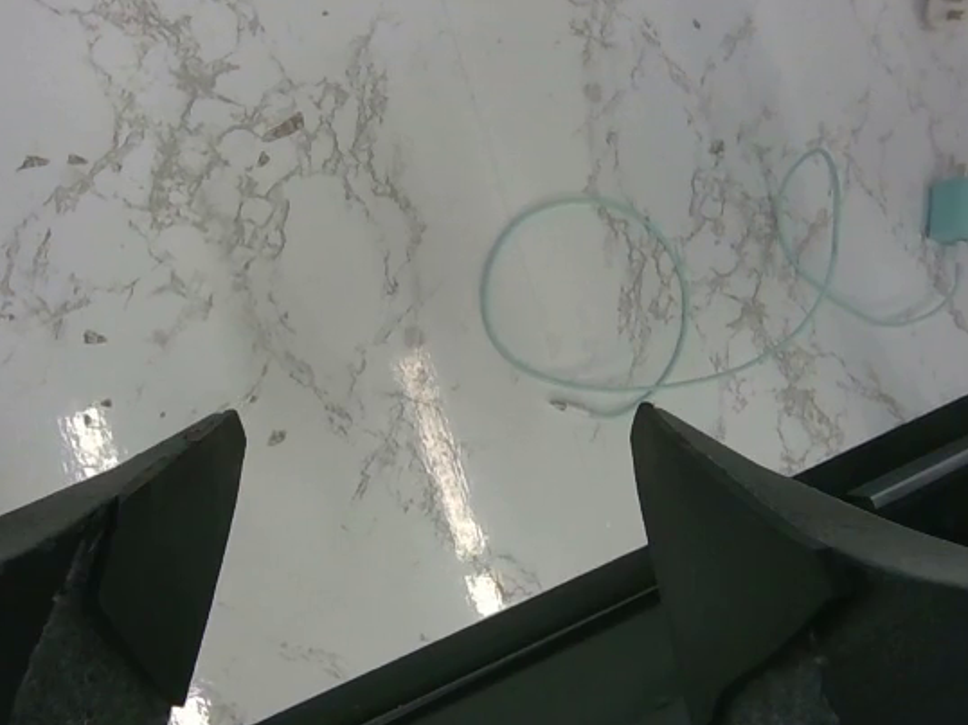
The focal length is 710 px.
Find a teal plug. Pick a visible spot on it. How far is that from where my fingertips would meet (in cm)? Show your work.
Where the fingertips would meet: at (434, 429), depth: about 14.9 cm
Teal plug: at (961, 202), depth: about 50.4 cm
Forward = object depth - fingertip depth = 50.4 - 14.9 = 35.5 cm
Right of the fingertips: about 37.7 cm
Down from the fingertips: about -11.9 cm
Distance = sqrt(forward^2 + right^2 + down^2) = sqrt(35.5^2 + 37.7^2 + (-11.9)^2) = 53.1 cm
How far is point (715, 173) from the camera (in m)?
0.466
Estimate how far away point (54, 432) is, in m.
0.344
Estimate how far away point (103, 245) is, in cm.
35.4
